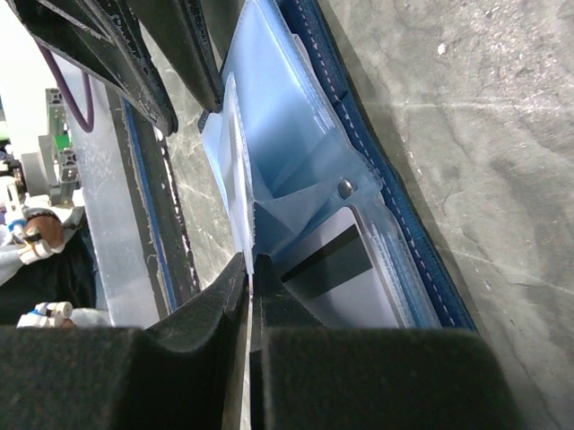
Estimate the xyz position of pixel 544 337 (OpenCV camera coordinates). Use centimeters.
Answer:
(5.5, 2.6, 8.5)

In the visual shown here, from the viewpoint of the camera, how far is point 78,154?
64.6 centimetres

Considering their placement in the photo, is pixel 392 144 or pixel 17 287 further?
pixel 17 287

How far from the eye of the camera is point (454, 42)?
0.09m

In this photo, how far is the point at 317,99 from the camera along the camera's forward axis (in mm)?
112

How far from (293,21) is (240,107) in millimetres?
37

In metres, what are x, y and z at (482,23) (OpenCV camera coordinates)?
(0.041, -0.040, 0.083)

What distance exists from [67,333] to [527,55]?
90 mm

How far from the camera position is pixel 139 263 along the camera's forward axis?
0.39 metres

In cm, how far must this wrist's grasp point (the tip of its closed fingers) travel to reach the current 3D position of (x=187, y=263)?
13.7

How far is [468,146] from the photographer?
0.09 meters

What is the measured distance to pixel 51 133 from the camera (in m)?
0.81

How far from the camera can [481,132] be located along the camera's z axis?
88mm

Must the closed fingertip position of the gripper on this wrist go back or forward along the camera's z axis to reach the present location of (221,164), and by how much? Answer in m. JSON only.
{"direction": "forward", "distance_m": 0.019}

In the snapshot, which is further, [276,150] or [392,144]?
[276,150]

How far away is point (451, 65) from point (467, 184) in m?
0.03

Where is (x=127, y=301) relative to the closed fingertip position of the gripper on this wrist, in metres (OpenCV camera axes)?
(-0.199, 0.097, 0.358)

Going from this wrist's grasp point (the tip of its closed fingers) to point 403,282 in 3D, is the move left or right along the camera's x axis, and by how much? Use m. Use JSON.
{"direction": "right", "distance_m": 0.043}

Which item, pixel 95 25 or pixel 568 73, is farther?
pixel 95 25

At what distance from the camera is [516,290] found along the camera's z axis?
0.290 ft

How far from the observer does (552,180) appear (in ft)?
0.26

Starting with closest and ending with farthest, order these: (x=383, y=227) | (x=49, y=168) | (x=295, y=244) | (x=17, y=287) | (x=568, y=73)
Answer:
(x=568, y=73), (x=383, y=227), (x=295, y=244), (x=49, y=168), (x=17, y=287)

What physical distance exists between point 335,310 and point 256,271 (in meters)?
0.03

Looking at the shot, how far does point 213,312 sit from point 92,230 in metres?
0.68

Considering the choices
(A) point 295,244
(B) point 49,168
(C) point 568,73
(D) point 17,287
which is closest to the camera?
(C) point 568,73

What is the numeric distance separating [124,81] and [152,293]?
26.2cm

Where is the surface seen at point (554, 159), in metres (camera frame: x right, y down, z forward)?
(0.052, -0.011, 0.077)
